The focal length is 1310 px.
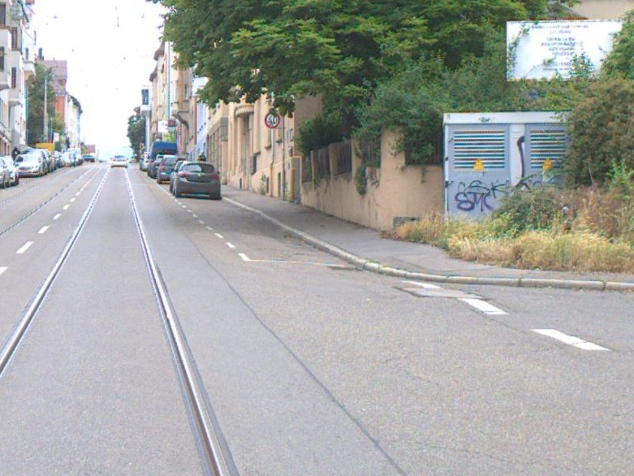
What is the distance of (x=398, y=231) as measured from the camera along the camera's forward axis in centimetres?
2807

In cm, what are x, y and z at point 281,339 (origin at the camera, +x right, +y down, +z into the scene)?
(-33, 88, 1199)

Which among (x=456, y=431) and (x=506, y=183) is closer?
(x=456, y=431)

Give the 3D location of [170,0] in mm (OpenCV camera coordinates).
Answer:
(-4260, -6623, 37905)

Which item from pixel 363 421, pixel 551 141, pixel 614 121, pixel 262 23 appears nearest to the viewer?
pixel 363 421

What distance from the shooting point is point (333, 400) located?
29.4ft

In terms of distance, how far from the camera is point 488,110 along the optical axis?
2802 cm

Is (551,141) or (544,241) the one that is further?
(551,141)

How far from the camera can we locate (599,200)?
75.5 feet

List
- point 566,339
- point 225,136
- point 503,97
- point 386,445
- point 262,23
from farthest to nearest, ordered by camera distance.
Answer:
1. point 225,136
2. point 262,23
3. point 503,97
4. point 566,339
5. point 386,445

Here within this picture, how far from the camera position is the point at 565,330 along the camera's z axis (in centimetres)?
1362

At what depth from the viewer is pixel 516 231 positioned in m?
22.8

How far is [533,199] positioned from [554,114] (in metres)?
3.69

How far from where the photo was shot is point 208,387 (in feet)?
30.5

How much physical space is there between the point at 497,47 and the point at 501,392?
19876mm

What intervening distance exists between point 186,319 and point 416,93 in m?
16.9

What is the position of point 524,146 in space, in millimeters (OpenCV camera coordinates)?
(4089, -1741, 26582)

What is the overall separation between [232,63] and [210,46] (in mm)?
3317

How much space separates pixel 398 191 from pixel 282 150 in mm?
19073

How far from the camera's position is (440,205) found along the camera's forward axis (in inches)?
1139

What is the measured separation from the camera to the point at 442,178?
94.8 feet

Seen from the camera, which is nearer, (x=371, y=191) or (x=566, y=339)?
(x=566, y=339)

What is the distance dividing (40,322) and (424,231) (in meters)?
14.8
